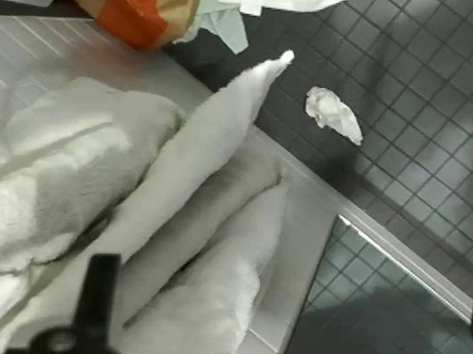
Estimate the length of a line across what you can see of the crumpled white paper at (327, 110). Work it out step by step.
Actual span ≈ 16.2 cm
Edge pixels: (308, 91), (361, 144)
Apparent span = √((361 − 308)² + (144 − 91)²) = 75 px
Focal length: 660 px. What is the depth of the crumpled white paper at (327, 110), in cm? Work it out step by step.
Distance = focal length × actual span / apparent span = 660 × 16.2 / 75 = 142.6 cm
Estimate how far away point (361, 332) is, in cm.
146.3
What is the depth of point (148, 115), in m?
0.519
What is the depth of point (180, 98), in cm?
127.4
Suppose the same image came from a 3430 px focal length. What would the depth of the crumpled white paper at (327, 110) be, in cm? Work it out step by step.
Distance = focal length × actual span / apparent span = 3430 × 16.2 / 75 = 740.9 cm
